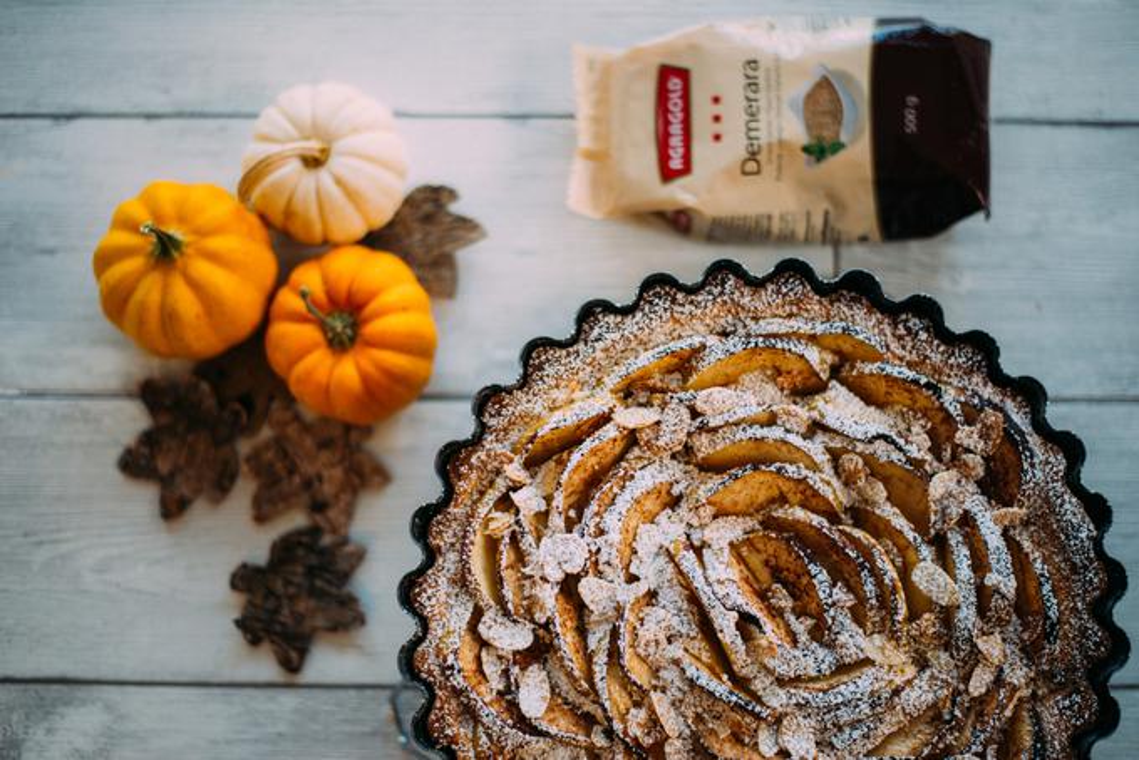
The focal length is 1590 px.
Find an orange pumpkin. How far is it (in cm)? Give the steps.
Location: (185, 270)
Edges: (104, 236), (263, 303)
Size in the image = √((263 − 104)² + (303 − 236)²) = 173 px
True size ≈ 7.3 cm
Distance = focal length × true size / size in the image = 1590 × 7.3 / 173 = 67.1 cm
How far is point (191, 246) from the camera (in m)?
0.669
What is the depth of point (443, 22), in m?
0.723
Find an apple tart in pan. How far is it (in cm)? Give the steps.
Location: (764, 544)
Edges: (417, 529), (1101, 544)
Size in the image = √((1101 − 417)² + (544 − 529)²) = 684 px
True size ≈ 24.4 cm
Distance = focal length × true size / size in the image = 1590 × 24.4 / 684 = 56.7 cm
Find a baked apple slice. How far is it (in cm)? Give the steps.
Location: (766, 360)
Edges: (695, 362), (829, 364)
Size in the image = √((829 − 695)² + (364 − 362)²) = 134 px
True size ≈ 4.8 cm
Distance = focal length × true size / size in the image = 1590 × 4.8 / 134 = 57.0 cm
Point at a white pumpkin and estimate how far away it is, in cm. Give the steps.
Location: (325, 164)
Edges: (242, 168), (406, 161)
Size in the image = √((406 − 242)² + (168 − 161)²) = 164 px
True size ≈ 7.1 cm
Distance = focal length × true size / size in the image = 1590 × 7.1 / 164 = 68.8 cm
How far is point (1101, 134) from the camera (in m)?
0.711
